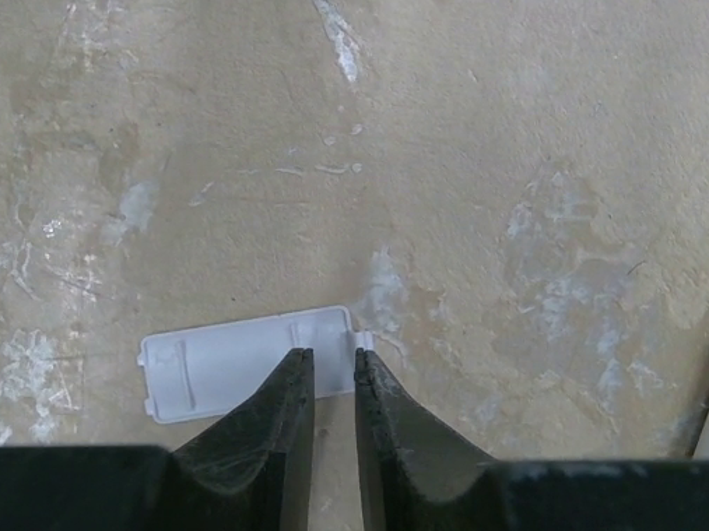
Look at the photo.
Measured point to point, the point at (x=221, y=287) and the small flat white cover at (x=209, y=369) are 0.022 metres apart.
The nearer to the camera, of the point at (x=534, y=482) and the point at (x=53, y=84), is the point at (x=534, y=482).
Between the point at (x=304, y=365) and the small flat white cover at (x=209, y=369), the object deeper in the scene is the small flat white cover at (x=209, y=369).
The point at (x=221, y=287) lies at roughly 0.161 metres from the camera.
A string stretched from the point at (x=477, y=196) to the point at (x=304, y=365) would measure 0.071 metres.
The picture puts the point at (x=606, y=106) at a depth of 0.168 metres.
